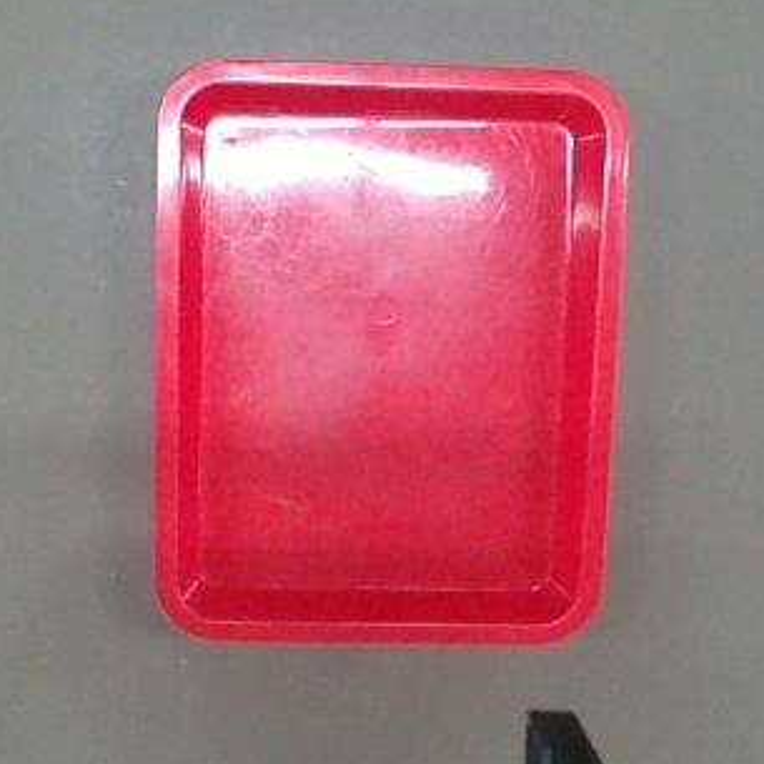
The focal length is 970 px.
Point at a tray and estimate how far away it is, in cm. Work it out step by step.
Position in the image: (384, 351)
Opposite edges: (377, 642), (395, 66)
Apparent size = √((395 − 377)² + (642 − 66)²) = 576 px
Real size ≈ 33.0 cm
Distance from the camera = focal length × real size ÷ apparent size = 970 × 33.0 ÷ 576 = 55.6 cm
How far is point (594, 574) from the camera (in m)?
0.573
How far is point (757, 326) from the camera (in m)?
0.585
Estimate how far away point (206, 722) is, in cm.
60.6
